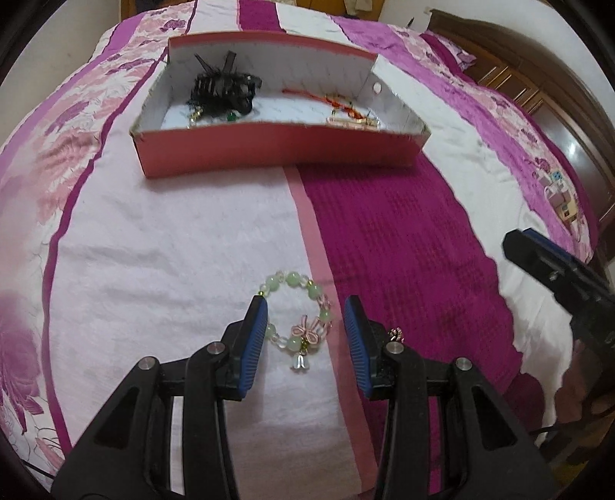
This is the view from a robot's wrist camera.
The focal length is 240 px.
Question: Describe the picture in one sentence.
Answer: A dark two-fingered gripper is positioned over a green beaded bracelet on a white, pink and purple bedspread, with an open box holding a black hair clip and other small items behind it.

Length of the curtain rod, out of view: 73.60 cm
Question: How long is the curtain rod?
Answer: 73.60 cm

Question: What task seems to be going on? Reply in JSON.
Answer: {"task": "picking up a beaded bracelet"}

Question: What's the spatial distance between the spot at (452,299) and the open red box seen at (269,147), in meters?
Answer: 0.18 m

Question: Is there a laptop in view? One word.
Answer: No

